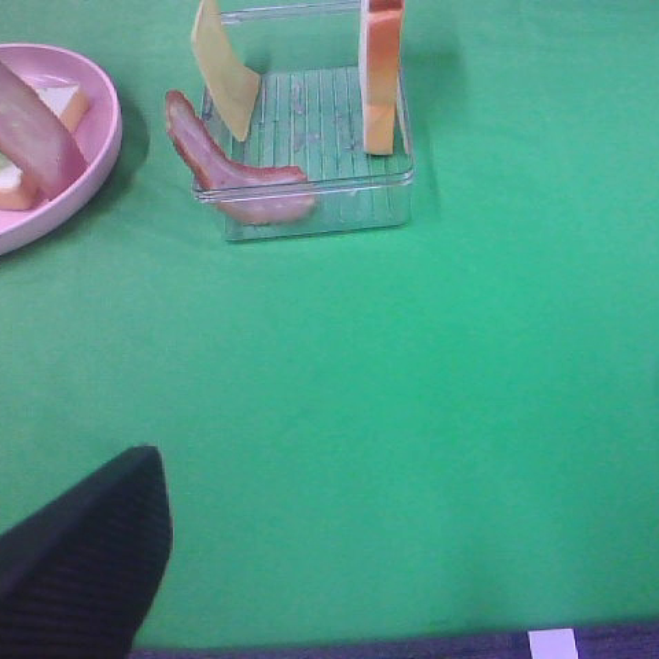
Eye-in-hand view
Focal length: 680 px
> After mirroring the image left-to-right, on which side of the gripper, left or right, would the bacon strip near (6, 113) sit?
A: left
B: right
B
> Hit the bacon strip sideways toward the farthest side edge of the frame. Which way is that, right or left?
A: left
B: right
B
